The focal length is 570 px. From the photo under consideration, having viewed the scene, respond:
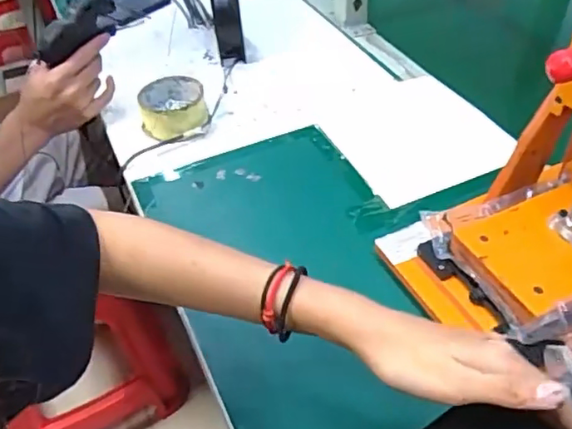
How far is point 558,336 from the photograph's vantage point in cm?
43.4

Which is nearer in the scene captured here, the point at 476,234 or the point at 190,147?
the point at 476,234

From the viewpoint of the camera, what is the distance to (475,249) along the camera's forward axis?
0.495 m

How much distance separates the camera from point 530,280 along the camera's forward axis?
46.3 centimetres

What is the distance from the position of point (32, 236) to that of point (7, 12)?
103.96 inches

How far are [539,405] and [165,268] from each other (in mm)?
245

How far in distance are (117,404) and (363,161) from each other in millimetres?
767

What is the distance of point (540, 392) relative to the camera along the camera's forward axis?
0.309m

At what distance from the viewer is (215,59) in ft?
2.860

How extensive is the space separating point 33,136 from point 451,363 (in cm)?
61.3

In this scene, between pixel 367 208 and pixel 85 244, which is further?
pixel 367 208

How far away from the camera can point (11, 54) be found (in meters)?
2.377

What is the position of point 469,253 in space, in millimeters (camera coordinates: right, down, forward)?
(157, 34, 490)

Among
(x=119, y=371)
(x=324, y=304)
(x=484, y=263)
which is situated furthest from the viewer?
(x=119, y=371)

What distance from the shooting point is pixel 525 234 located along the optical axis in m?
0.493

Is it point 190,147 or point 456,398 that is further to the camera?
point 190,147

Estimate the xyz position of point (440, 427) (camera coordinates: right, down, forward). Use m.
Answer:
(0.101, 0.140, 0.374)

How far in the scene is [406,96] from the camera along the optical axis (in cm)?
78.9

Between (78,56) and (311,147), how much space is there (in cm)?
31.1

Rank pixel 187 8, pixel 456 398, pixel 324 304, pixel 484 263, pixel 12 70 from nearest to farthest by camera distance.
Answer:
pixel 456 398 < pixel 324 304 < pixel 484 263 < pixel 187 8 < pixel 12 70

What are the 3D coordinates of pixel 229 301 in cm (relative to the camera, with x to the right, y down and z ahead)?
(-3.9, 5.9, 39.1)

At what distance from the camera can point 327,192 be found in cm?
64.2

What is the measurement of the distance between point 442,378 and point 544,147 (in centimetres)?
29.5
